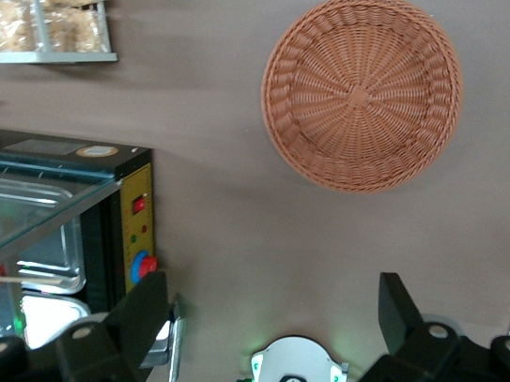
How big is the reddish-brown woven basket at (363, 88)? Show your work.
Physical size ≈ 29.1 cm
Edge pixels: (290, 164), (434, 21)
Size in pixels = √((434 − 290)² + (164 − 21)²) = 203 px
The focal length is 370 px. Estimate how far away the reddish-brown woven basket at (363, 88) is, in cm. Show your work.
Distance = focal length × physical size / size in pixels = 370 × 29.1 / 203 = 53.0 cm
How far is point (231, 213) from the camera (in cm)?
67.0
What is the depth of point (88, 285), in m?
0.603
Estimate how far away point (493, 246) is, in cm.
64.1
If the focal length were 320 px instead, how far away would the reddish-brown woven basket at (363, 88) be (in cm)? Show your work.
Distance = focal length × physical size / size in pixels = 320 × 29.1 / 203 = 45.9 cm
